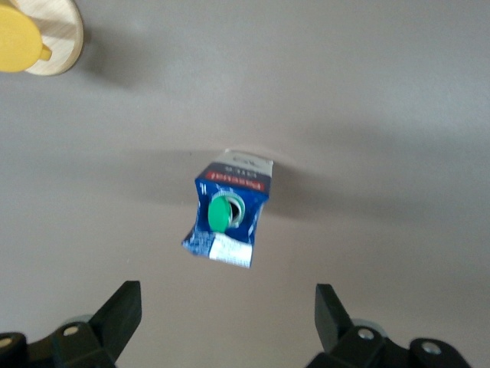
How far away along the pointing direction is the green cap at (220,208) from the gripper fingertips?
0.106 metres.
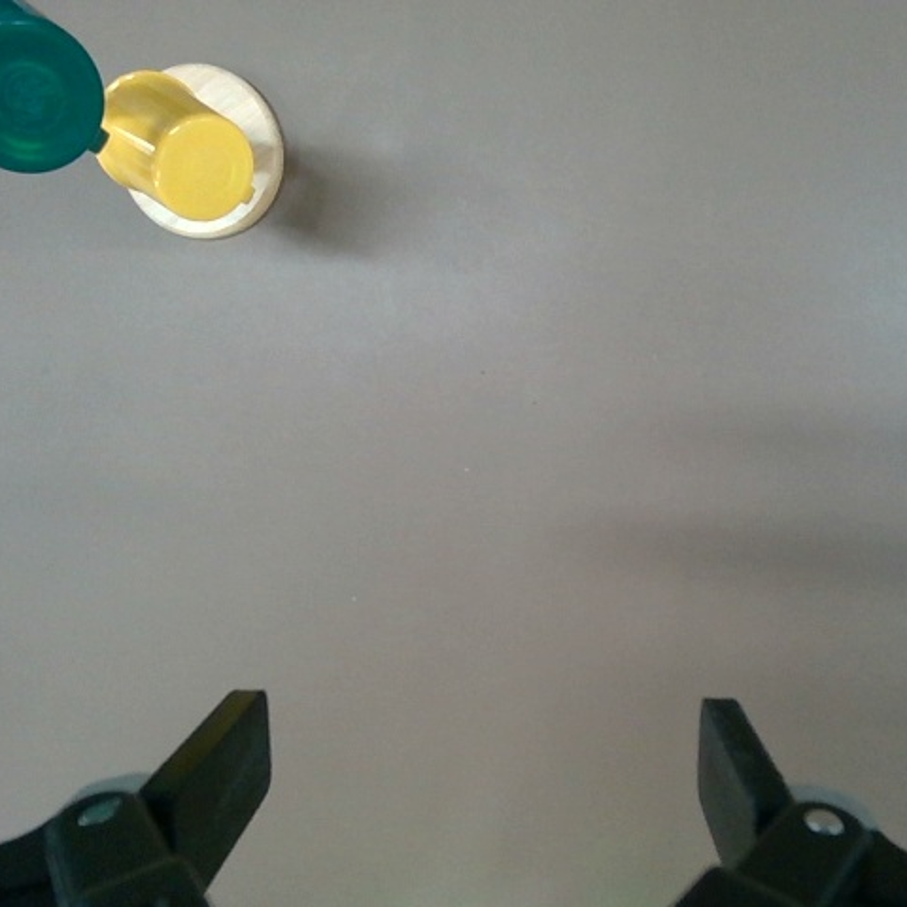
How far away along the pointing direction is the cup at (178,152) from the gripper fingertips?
0.284 metres.
